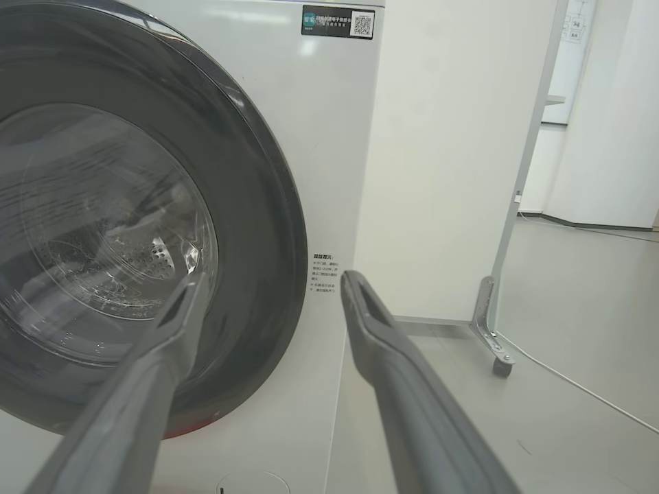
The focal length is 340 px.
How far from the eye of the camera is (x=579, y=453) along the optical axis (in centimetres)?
70.8

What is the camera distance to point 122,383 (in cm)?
6.6

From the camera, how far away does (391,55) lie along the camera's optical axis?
33.25 inches

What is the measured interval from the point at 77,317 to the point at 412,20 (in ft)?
2.963

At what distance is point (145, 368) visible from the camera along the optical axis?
7.1 centimetres

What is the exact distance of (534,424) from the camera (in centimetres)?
78.2

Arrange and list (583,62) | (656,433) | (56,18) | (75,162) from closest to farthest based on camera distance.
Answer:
1. (56,18)
2. (75,162)
3. (656,433)
4. (583,62)

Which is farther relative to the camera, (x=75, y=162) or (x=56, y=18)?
(x=75, y=162)

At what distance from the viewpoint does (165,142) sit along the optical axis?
320mm

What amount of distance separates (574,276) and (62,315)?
2.177 m

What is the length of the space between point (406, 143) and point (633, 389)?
89.1 cm

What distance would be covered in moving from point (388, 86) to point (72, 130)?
727 mm

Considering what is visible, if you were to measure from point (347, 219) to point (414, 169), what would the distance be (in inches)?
24.28

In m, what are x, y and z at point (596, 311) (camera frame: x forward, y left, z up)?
(1.438, -1.064, -0.259)

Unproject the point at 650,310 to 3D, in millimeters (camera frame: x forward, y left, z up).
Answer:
(1486, -1320, -264)

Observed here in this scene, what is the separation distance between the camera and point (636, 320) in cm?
136.7

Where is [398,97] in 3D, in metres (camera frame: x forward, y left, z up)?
(0.875, -0.164, 0.363)

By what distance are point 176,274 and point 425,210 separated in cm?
74.1

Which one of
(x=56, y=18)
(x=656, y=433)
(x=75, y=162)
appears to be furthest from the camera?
(x=656, y=433)

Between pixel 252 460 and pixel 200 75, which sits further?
pixel 252 460

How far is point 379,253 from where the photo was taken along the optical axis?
39.28 inches

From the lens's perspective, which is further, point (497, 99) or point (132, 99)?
point (497, 99)

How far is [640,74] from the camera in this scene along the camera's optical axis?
106.89 inches
